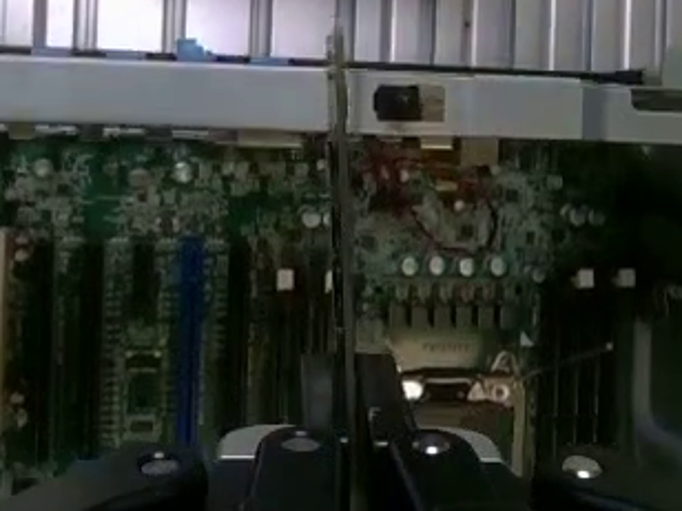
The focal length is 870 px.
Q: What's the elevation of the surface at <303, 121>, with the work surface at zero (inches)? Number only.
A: 6.6
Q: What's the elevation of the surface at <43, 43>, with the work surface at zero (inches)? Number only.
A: 0.0
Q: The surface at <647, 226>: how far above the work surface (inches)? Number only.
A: 1.2
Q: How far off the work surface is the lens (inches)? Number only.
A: 15.6
